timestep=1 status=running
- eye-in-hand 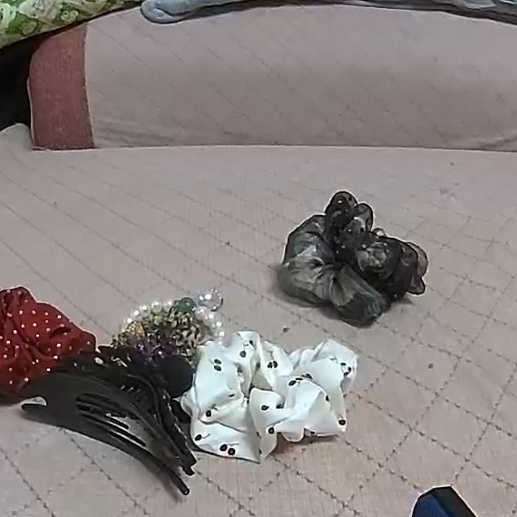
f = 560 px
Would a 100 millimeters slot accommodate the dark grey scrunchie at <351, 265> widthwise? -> yes
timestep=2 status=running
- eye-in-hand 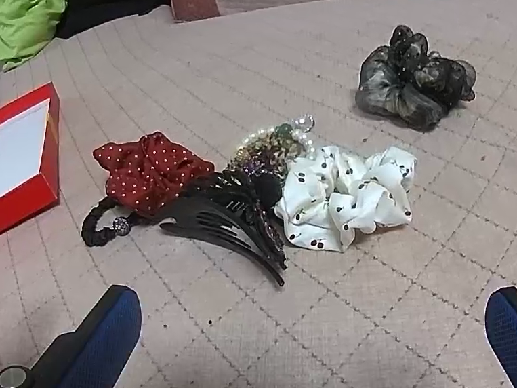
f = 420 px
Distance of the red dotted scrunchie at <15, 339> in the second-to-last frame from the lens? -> The depth is 311 millimeters.
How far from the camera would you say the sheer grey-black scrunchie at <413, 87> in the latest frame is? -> The sheer grey-black scrunchie at <413, 87> in the latest frame sits about 325 millimeters away.
